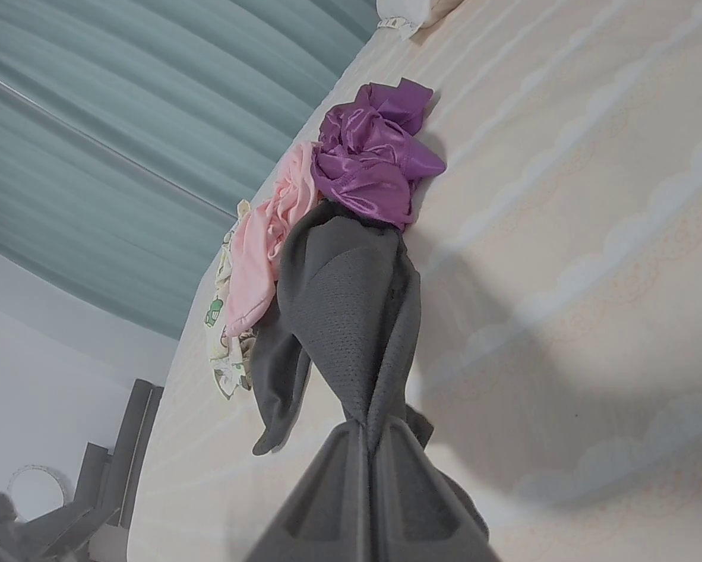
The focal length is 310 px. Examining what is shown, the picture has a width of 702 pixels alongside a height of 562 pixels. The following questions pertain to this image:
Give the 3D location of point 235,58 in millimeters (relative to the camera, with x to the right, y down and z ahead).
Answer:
(-545, -1018, 1172)

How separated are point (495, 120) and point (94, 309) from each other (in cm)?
318.1

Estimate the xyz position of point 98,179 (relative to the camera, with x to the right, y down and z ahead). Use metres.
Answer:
(-1.549, -0.598, 1.507)

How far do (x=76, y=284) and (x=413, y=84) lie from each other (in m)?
3.047

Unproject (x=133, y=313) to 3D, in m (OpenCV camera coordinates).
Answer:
(-1.947, 0.315, 2.432)

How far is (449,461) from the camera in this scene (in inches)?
5.47

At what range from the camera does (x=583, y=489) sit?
0.086 meters

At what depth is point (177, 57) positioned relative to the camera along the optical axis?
3.687 ft

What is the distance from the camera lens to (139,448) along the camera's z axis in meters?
1.974

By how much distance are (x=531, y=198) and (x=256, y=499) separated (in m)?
0.352

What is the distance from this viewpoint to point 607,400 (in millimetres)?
94

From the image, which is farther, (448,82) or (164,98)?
(164,98)

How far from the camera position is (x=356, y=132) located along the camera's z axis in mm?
280

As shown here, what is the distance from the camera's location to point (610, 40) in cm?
13.7

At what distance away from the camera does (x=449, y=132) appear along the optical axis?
0.852 feet

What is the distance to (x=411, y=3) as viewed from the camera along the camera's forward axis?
42.0 centimetres

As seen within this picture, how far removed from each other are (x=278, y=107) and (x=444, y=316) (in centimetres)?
152.9

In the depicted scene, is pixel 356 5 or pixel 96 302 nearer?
pixel 356 5

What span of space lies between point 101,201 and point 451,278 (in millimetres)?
2251

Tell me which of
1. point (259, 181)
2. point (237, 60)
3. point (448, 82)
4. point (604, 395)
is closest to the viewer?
point (604, 395)

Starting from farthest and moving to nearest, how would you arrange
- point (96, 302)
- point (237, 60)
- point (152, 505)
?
1. point (96, 302)
2. point (237, 60)
3. point (152, 505)

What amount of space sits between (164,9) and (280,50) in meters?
0.590

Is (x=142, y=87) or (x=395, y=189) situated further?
(x=142, y=87)
